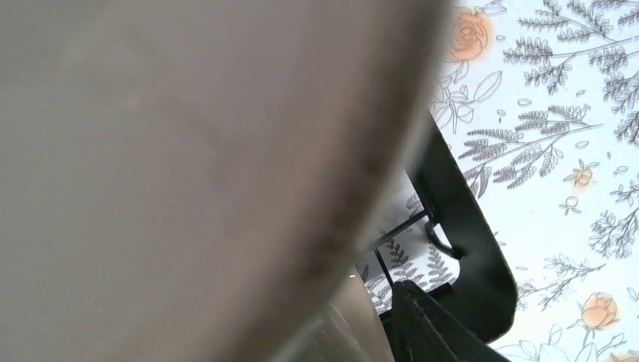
Operator: Give me the depth of the beige mug at (188, 151). (Unit: metres) Reply in plain English.
Robot: About 0.183 meters from the camera.
Operator: Give me the depth of the spot at pixel (92, 324). (Unit: metres) Reply in plain English.
Robot: Approximately 0.176 meters.
Operator: Tell me the distance from the viewpoint to the spot at pixel (1, 226). (Unit: metres) Reply in plain English.
Robot: Roughly 0.178 meters from the viewpoint.
Operator: Find the distance between the spot at pixel (197, 300) and the camera. (Unit: metres) Reply in plain English.
Robot: The spot at pixel (197, 300) sits about 0.178 meters away.
Operator: What depth would a depth sensor at the camera report for the spot at pixel (190, 103)? (Unit: metres) Reply in plain English.
Robot: The depth is 0.182 meters.
Operator: What distance is the spot at pixel (169, 66) from the camera at? (Unit: metres) Reply in plain English.
Robot: It's roughly 0.182 meters from the lens.
